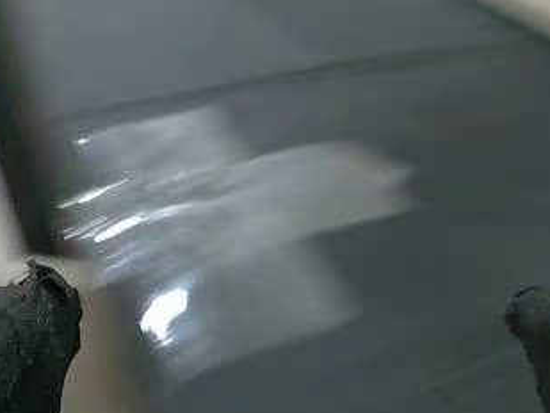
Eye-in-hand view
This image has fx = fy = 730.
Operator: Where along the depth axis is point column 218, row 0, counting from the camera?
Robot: about 47.4 centimeters
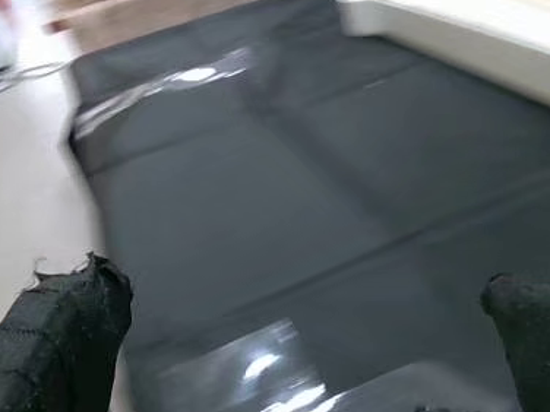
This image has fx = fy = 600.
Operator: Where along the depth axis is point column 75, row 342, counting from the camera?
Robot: about 8.0 centimeters
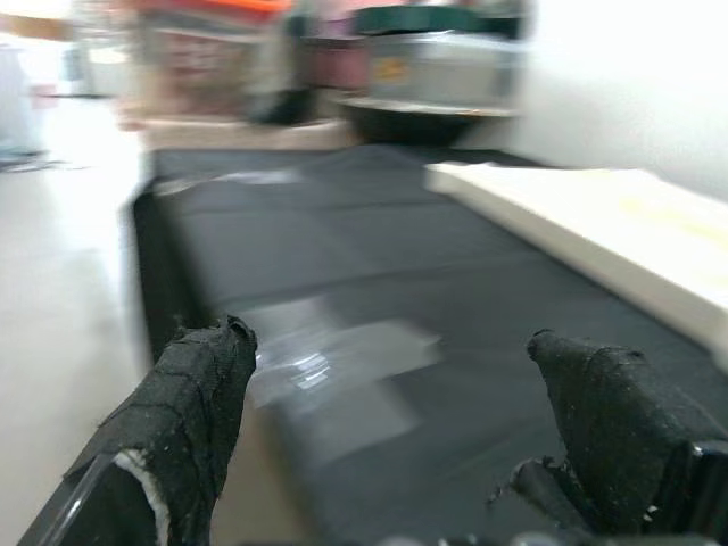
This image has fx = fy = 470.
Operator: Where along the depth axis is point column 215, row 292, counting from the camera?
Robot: about 37.0 centimeters
